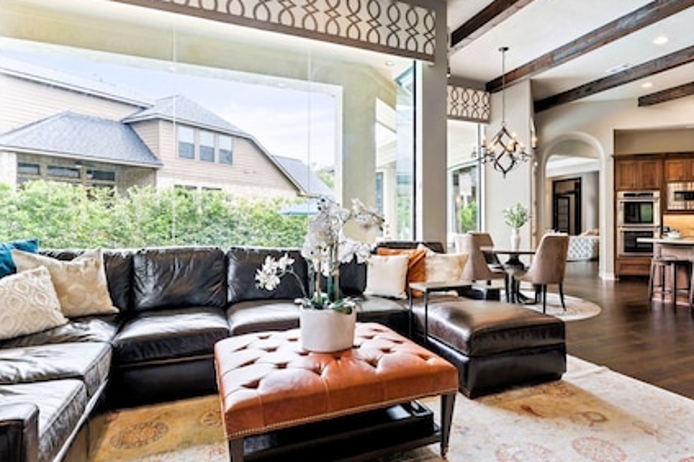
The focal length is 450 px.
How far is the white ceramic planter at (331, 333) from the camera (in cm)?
211.7
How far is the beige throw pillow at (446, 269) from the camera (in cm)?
387.7
